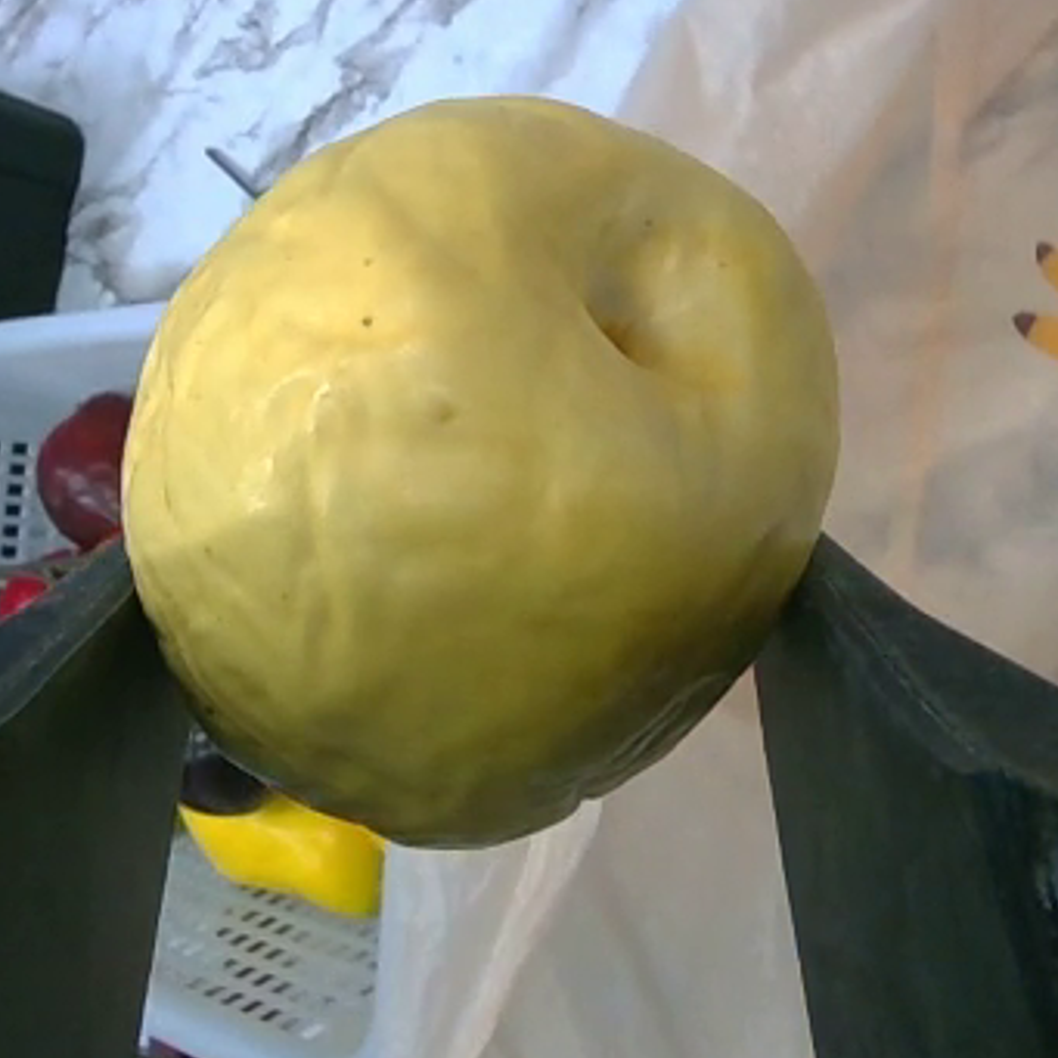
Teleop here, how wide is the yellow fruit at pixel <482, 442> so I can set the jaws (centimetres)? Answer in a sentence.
My estimate is 6.4 cm.

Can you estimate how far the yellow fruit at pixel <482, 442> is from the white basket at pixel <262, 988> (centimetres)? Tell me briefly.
41.0 cm

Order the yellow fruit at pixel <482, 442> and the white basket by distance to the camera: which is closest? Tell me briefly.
Going with the yellow fruit.

